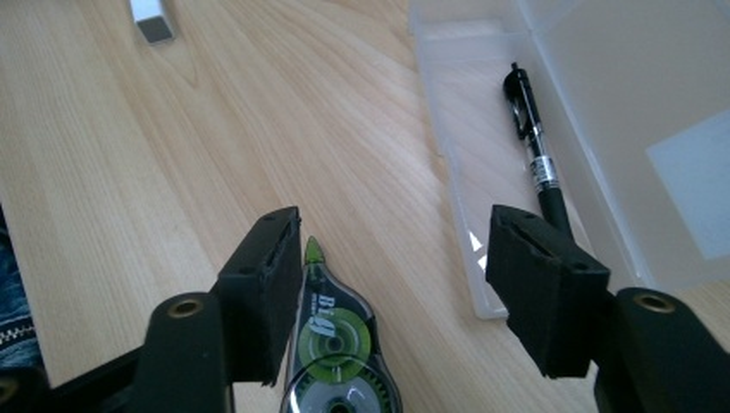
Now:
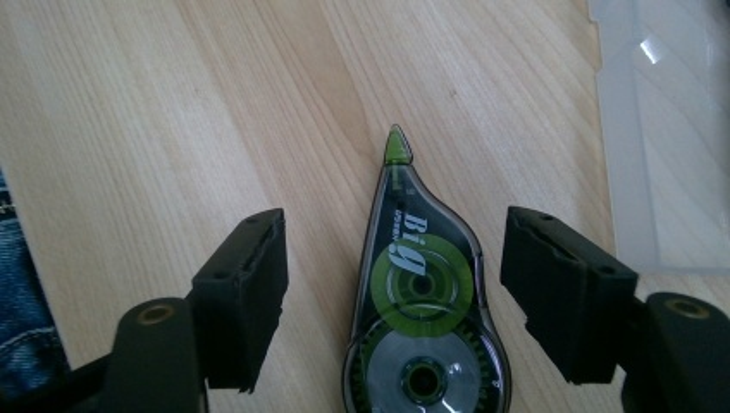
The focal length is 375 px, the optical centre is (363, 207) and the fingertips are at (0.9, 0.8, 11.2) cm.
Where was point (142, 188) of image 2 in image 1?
[133, 300]
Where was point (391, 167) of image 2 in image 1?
[309, 265]
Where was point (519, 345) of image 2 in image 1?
[405, 382]
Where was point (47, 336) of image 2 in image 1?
out of view
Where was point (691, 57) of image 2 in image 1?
[504, 171]
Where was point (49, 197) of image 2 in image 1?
[62, 315]
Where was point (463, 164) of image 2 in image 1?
[363, 257]
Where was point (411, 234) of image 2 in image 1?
[324, 309]
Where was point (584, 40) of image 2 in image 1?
[437, 167]
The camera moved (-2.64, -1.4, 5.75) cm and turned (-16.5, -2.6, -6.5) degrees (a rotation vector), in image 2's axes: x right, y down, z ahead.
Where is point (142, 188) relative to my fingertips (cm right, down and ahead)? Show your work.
In image 1: (133, 300)
Lens distortion: small
Corrected for the turn = (133, 300) rotated by (16.5, 2.6, 6.5) degrees = (157, 165)
Disparity in y = 165 − 188 = -23 px
Pixels from centre = 165 − 207 = -42 px
Depth = (focal length × move down − pixels from centre × move ahead) / disparity = (375 × (-1.4) − (-42) × 5.75) / (-23) = (-525 − (-241.5)) / (-23) = -283.5 / (-23) = 12.3 cm
Right of the camera = (x − centre x) × depth / focal length = (142 − 363) × 12.3 / 375 = -7.2 cm
Down from the camera = (y − centre y) × depth / focal length = (188 − 207) × 12.3 / 375 = -0.6 cm
Offset = (right, down, depth) − fingertips = (-7.2, -0.6, 12.3) − (0.9, 0.8, 11.2) = (-8.1, -1.4, 1.1) cm
Would the fingertips close on that exact spot? no
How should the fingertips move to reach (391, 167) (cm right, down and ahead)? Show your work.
In image 1: (309, 265)
Lens distortion: small
Corrected for the turn = (309, 265) rotated by (16.5, 2.6, 6.5) degrees = (326, 151)
Disparity in x = 326 − 391 = -65 px
Pixels from centre = 326 − 363 = -37 px
Depth = (focal length × move right − pixels from centre × move ahead) / disparity = (375 × (-2.64) − (-37) × 5.75) / (-65) = (-990 − (-212.75)) / (-65) = -777.25 / (-65) = 12.0 cm
Right of the camera = (x − centre x) × depth / focal length = (391 − 363) × 12.0 / 375 = 0.9 cm
Down from the camera = (y − centre y) × depth / focal length = (167 − 207) × 12.0 / 375 = -1.3 cm
Offset = (right, down, depth) − fingertips = (0.9, -1.3, 12.0) − (0.9, 0.8, 11.2) = (0.0, -2.1, 0.8) cm
Would the fingertips close on that exact spot? maybe
